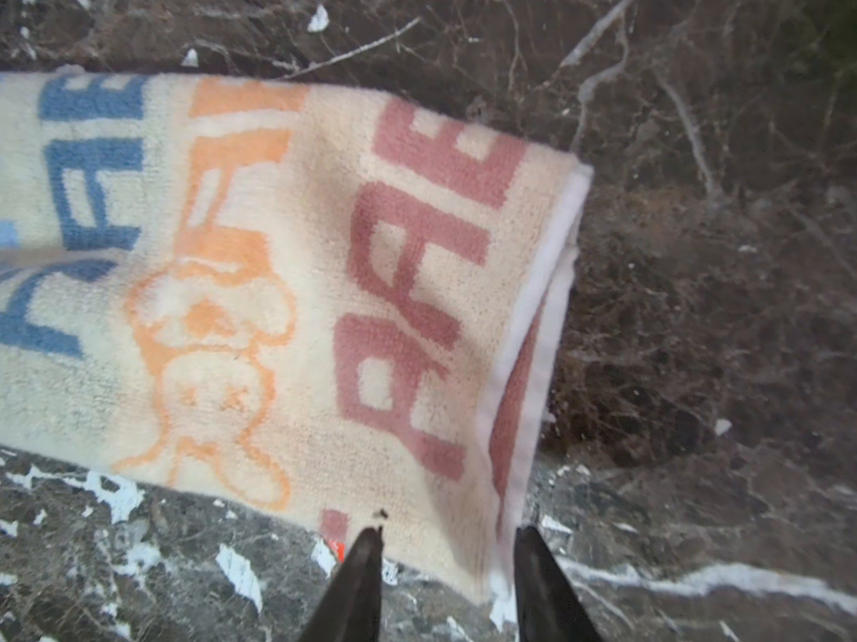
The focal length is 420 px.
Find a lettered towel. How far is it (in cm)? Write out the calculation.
Location: (225, 287)
Edge pixels: (143, 480), (273, 82)
Span in pixels = √((273 − 143)² + (480 − 82)²) = 419 px
Physical span ≈ 12.0 cm
Depth = focal length × physical span / span in pixels = 420 × 12.0 / 419 = 12.0 cm
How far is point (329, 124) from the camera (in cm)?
11.8
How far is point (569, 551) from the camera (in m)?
0.141
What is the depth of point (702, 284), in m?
0.127
